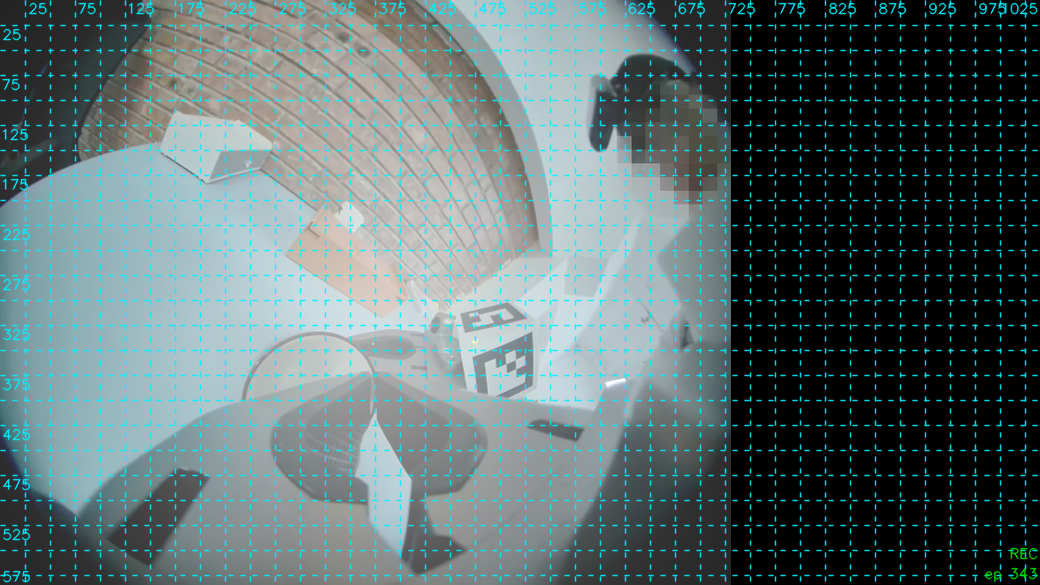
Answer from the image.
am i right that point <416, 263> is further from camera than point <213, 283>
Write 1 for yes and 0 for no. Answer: 1
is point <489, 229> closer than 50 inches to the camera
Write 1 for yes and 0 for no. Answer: 1
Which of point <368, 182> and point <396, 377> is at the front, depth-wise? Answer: point <396, 377>
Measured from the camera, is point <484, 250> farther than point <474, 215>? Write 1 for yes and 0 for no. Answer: 1
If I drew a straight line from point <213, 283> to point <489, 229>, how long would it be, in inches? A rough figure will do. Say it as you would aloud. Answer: thirty-three inches
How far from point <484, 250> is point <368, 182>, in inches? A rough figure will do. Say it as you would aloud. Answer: twenty-three inches
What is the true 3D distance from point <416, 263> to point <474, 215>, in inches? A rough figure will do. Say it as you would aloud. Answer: twelve inches
